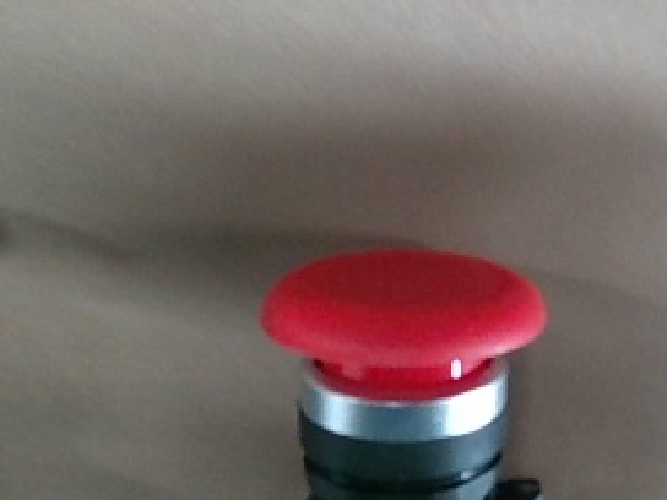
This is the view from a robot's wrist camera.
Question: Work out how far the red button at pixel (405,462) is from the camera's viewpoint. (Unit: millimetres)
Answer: 124

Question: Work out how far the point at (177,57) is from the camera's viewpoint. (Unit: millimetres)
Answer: 146

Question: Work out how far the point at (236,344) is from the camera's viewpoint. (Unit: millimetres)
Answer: 155

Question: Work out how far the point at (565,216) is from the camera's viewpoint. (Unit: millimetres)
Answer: 143

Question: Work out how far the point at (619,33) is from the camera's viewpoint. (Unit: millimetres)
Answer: 136

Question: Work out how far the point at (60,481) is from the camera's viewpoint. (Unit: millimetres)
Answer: 164

